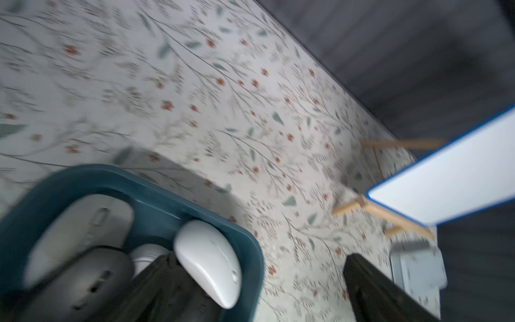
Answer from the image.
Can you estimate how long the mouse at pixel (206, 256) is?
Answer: 10.4 cm
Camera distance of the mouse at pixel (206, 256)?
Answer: 20.9 cm
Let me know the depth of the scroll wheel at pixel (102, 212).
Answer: 19.7 cm
